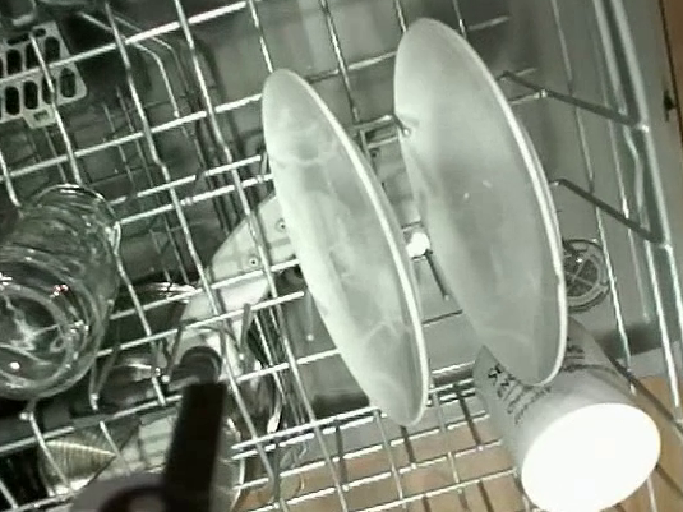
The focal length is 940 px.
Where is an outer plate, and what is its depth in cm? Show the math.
Location: (485, 199)
Endpoints: (419, 19), (548, 383)
Apparent span = √((548 - 419)² + (383 - 19)²) = 386 px
Real span ≈ 19.2 cm
Distance = focal length · real span / apparent span = 940 · 19.2 / 386 = 46.8 cm
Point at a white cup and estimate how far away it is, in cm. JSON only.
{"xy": [590, 460], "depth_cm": 53.0}
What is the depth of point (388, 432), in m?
0.648
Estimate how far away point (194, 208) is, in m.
0.607
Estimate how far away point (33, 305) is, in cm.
44.3
